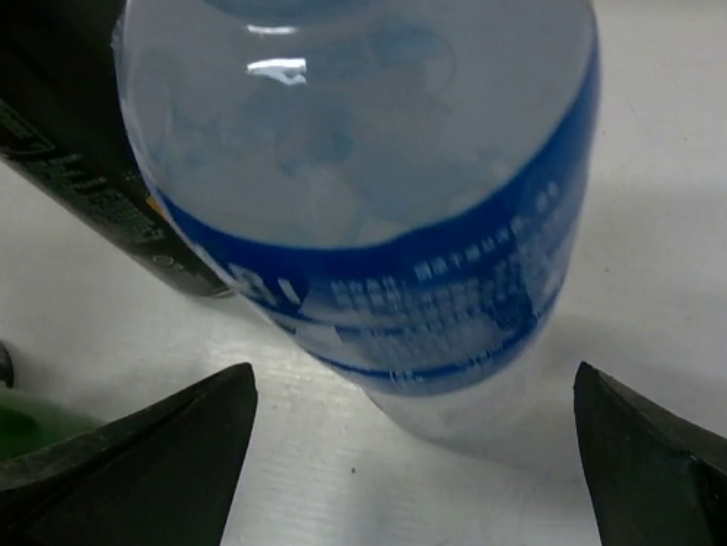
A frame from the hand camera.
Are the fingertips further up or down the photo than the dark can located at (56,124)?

down

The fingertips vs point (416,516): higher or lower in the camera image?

higher

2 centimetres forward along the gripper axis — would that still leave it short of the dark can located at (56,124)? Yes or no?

yes

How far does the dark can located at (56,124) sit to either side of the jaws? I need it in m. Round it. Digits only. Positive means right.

-0.08

